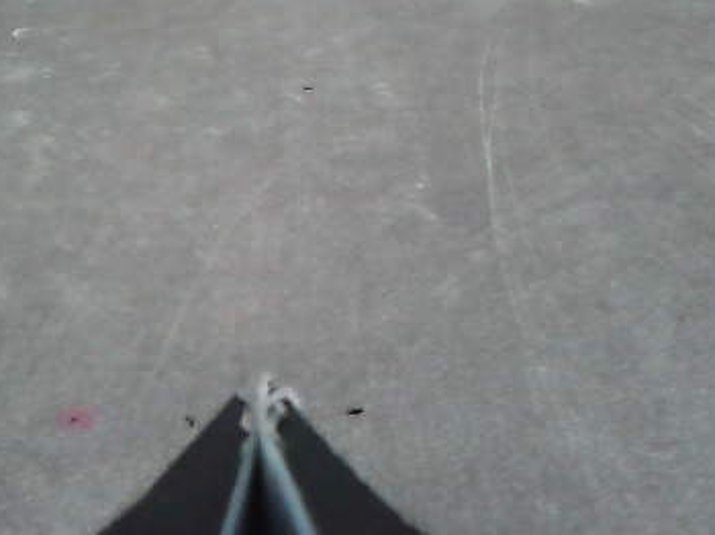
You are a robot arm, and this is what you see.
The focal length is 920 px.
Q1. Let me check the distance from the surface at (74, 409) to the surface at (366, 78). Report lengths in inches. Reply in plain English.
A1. 10.9 inches

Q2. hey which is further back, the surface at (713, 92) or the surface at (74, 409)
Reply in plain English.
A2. Looks like the surface at (713, 92).

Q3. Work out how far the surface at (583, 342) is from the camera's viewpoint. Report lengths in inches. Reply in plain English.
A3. Looks like 13.1 inches.

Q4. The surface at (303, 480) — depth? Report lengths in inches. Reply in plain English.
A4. Around 4.0 inches.

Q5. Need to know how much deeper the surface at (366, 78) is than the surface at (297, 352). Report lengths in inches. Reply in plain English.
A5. My estimate is 7.3 inches.

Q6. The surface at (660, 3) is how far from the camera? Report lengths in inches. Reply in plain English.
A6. Estimated at 24.0 inches.

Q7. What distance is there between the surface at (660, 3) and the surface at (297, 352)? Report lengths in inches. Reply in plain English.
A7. Looks like 16.3 inches.

